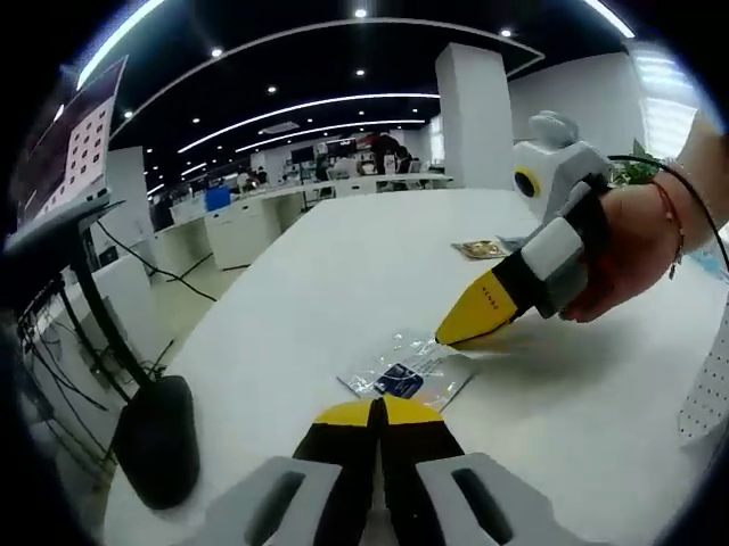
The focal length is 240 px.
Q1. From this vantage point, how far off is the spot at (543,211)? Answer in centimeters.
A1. 14.2 cm

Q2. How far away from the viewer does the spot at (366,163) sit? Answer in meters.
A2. 3.301 m

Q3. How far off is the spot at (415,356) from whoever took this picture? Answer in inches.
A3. 6.0 in

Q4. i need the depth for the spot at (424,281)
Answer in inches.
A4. 9.4 in

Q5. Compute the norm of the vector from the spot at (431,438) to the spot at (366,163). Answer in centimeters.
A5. 377.8 cm

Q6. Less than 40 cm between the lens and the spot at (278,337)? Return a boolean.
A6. True

